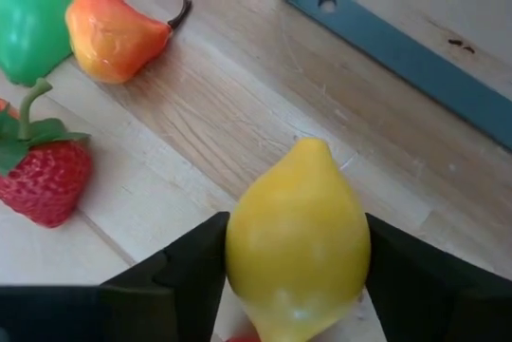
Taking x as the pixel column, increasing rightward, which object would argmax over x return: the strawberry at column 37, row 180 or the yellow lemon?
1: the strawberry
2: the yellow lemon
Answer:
2
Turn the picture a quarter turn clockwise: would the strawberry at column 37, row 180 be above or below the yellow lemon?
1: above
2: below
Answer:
1
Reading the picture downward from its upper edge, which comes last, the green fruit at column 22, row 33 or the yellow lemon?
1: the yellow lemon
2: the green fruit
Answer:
1
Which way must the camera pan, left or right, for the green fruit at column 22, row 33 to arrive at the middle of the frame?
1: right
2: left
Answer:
2
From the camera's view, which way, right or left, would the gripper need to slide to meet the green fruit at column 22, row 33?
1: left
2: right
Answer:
1
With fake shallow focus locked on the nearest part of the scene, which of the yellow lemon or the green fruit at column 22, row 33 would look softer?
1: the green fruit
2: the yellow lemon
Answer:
1
